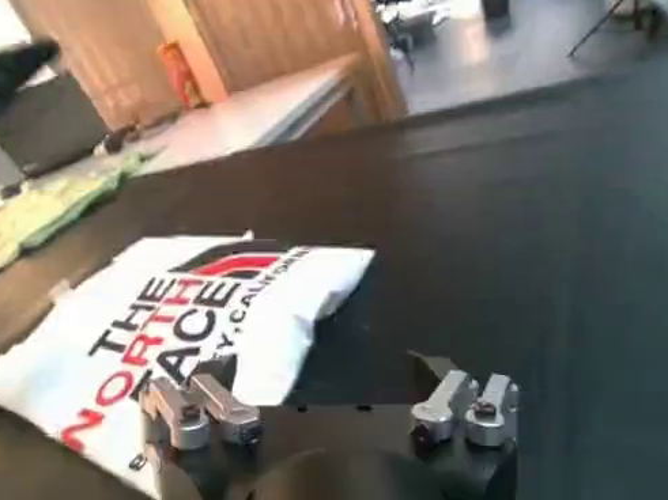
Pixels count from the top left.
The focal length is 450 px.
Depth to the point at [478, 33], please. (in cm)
444.7 centimetres
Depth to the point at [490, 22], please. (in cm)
462.0 centimetres
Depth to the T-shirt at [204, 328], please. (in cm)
31.9 centimetres
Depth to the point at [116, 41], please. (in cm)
179.8 centimetres
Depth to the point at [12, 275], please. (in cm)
67.7 centimetres
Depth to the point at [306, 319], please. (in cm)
29.0 centimetres
